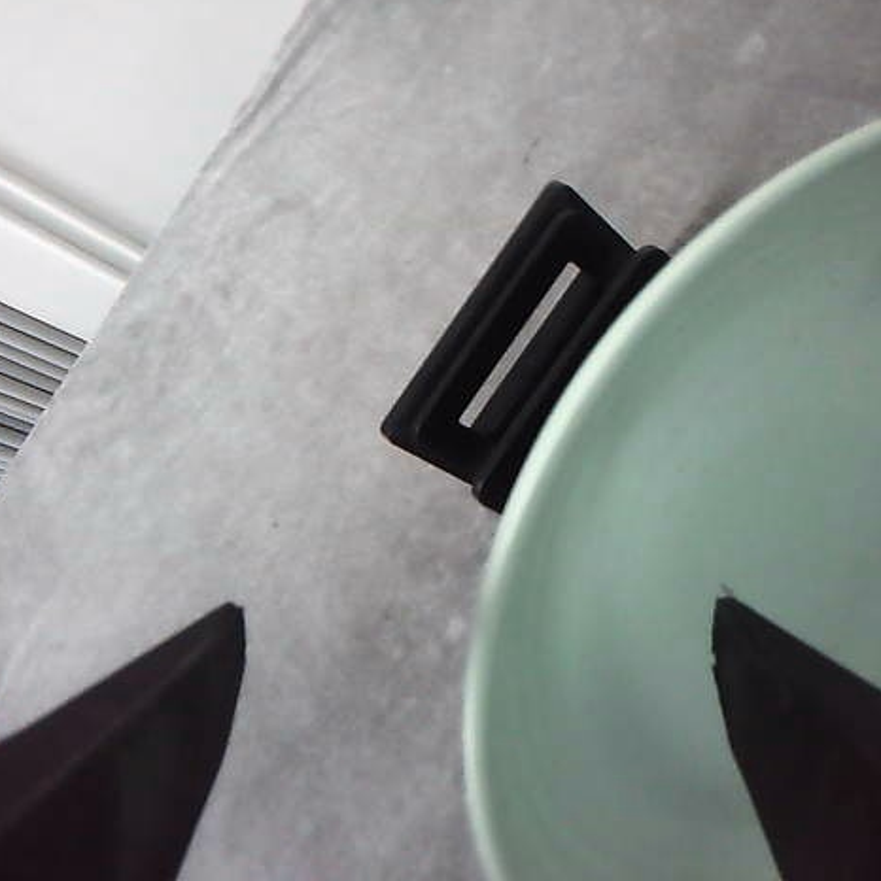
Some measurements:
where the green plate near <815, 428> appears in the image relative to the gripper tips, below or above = above
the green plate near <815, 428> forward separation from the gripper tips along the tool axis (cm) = 5.2
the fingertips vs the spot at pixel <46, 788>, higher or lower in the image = higher
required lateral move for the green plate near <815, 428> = right
